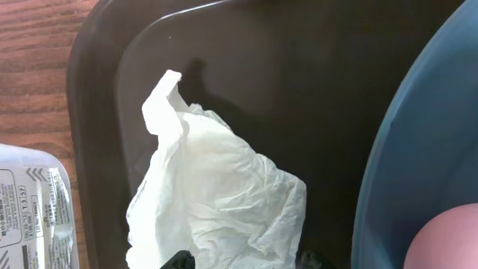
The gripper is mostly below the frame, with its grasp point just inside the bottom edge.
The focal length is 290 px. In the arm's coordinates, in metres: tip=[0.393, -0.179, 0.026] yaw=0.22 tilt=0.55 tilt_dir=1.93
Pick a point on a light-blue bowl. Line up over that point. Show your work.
Light-blue bowl: at (450, 161)
Where the gripper would land: (245, 259)
Error right in the image ≈ 0.080 m
Error up in the image ≈ 0.036 m
Image right, in the arm's axes = (cos(yaw), sin(yaw)) = (cos(0.22), sin(0.22)) = (0.976, 0.218)
Image up, in the arm's axes = (-sin(yaw), cos(yaw)) = (-0.218, 0.976)
Move = error right × image right + error up × image up = 0.080 × (0.976, 0.218) + 0.036 × (-0.218, 0.976) = (0.070, 0.053) m
Goal = tip + move = (0.393, -0.179) + (0.070, 0.053) = (0.463, -0.126) m
Length of the move = √(0.070² + 0.053²) = 0.088 m
Lined up before the move (within 0.02 m)? 0.088 ≥ 0.02, so no
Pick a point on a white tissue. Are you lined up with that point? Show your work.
White tissue: at (218, 203)
Where the gripper would land: (245, 259)
Error right in the image ≈ -0.010 m
Error up in the image ≈ 0.020 m
Image right, in the arm's axes = (cos(yaw), sin(yaw)) = (cos(0.22), sin(0.22)) = (0.976, 0.218)
Image up, in the arm's axes = (-sin(yaw), cos(yaw)) = (-0.218, 0.976)
Move = error right × image right + error up × image up = -0.010 × (0.976, 0.218) + 0.020 × (-0.218, 0.976) = (-0.014, 0.017) m
Goal = tip + move = (0.393, -0.179) + (-0.014, 0.017) = (0.379, -0.162) m
Length of the move = √((-0.014)² + 0.017²) = 0.022 m
Lined up (within 0.02 m)? 0.022 ≥ 0.02, so no
